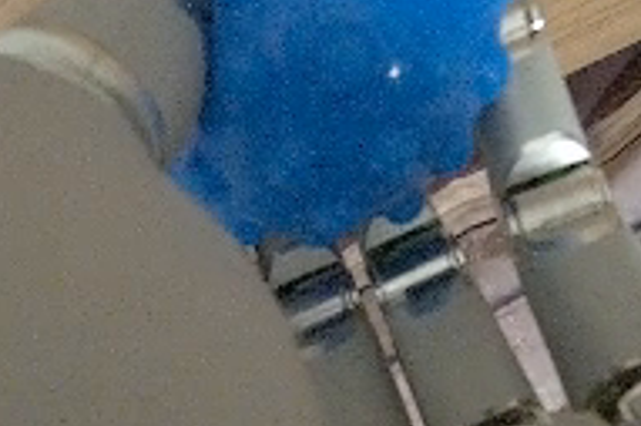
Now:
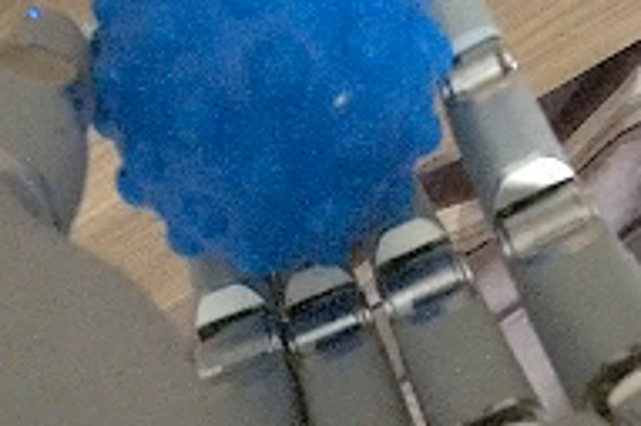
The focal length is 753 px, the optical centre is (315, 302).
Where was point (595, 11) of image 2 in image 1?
out of view
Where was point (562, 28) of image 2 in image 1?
out of view
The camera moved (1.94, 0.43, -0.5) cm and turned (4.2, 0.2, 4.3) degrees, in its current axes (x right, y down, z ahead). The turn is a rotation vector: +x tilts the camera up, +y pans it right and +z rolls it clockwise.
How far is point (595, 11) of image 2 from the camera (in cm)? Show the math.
Match in image 1: out of view, so can't triangulate
Depth by eye ≈ 38.5 cm
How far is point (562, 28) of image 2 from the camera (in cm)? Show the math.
Match in image 1: out of view, so can't triangulate
Depth by eye ≈ 39.0 cm
